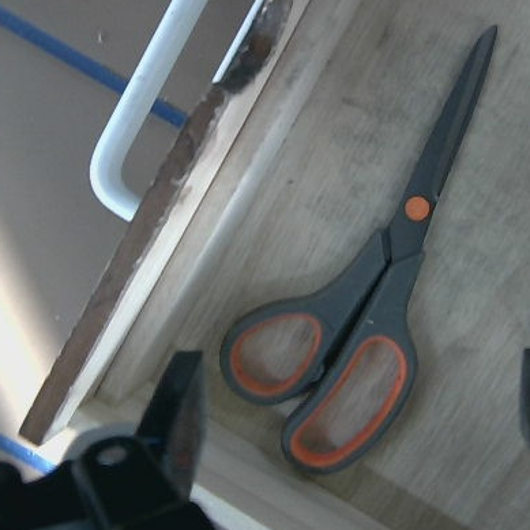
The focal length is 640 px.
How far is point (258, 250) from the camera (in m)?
0.268
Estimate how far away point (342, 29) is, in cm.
25.2
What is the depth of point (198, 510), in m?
0.080
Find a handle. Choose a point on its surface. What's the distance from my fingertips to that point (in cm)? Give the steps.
Where the fingertips would meet: pixel (364, 365), depth ≈ 15.9 cm
Handle: pixel (339, 423), depth ≈ 26.7 cm
Ahead = object depth − fingertip depth = 26.7 − 15.9 = 10.8 cm
Right of the fingertips ≈ -0.3 cm
Down from the fingertips ≈ 5.0 cm
Straight-line distance = √(ahead² + right² + down²) = √(10.8² + (-0.3)² + 5.0²) = 11.9 cm
